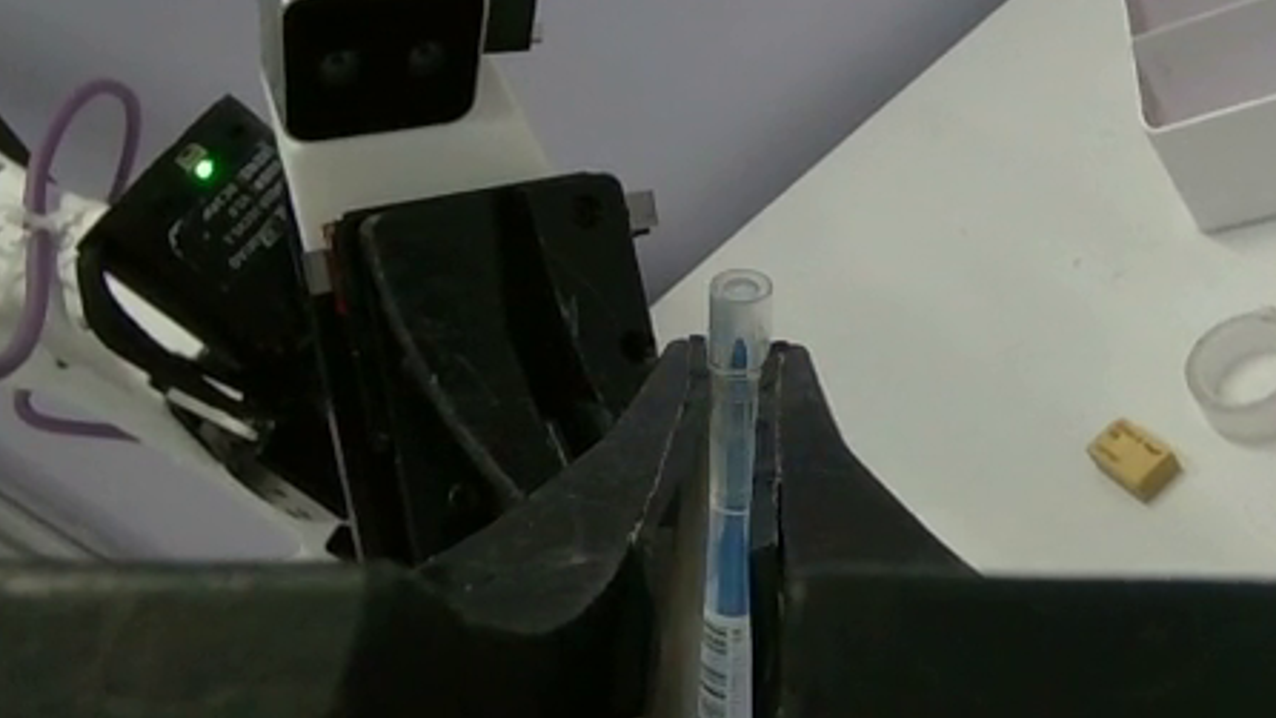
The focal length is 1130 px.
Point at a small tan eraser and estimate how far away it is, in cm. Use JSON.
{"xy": [1122, 450], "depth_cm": 47.1}
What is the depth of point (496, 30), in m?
0.25
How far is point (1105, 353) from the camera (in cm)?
52.9
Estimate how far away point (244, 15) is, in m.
0.67
